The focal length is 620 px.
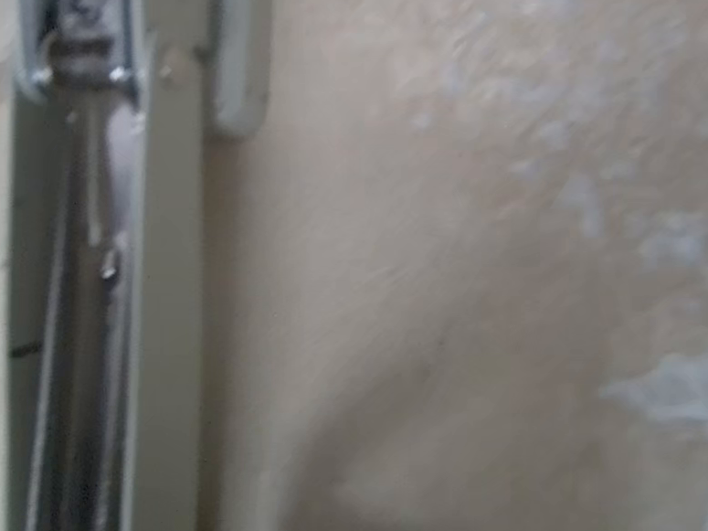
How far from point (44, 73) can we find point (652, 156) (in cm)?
9.1

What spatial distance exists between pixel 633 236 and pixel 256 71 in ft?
0.218

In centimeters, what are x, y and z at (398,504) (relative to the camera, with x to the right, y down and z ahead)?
(0.8, 3.8, 10.5)

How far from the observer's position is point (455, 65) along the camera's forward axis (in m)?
0.100

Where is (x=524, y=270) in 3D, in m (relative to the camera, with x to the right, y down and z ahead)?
(0.027, 0.001, 0.099)

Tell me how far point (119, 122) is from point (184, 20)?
0.018 metres

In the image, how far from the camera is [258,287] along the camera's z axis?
4.31 inches

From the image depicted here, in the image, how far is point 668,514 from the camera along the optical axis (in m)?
0.095

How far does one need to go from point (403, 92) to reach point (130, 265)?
0.050m

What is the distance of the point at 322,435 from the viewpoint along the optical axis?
4.25 inches

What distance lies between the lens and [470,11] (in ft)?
0.326

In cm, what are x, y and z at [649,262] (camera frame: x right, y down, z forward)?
(4.5, 0.0, 9.5)

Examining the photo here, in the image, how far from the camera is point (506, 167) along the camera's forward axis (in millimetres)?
99

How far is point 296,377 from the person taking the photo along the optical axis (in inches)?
4.27

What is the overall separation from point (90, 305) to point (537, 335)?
6.9 cm

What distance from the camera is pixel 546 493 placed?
99mm

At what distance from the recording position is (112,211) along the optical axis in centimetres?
9.1
